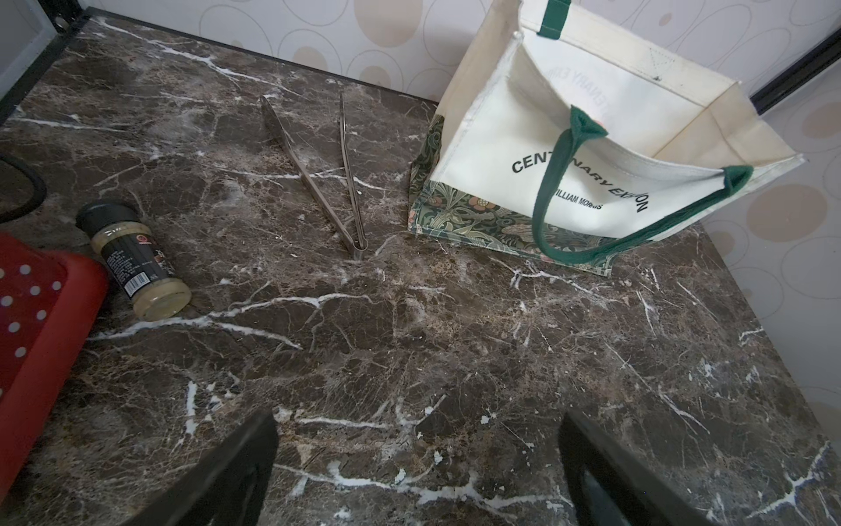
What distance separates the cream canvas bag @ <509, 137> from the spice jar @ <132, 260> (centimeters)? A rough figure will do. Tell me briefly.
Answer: ~35cm
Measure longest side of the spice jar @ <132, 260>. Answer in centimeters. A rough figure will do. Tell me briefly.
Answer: Maybe 11cm.
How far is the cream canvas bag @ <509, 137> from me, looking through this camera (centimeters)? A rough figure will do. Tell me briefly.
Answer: It's 28cm away.
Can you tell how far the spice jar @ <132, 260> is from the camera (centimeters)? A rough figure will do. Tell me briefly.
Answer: The camera is 25cm from the spice jar @ <132, 260>.
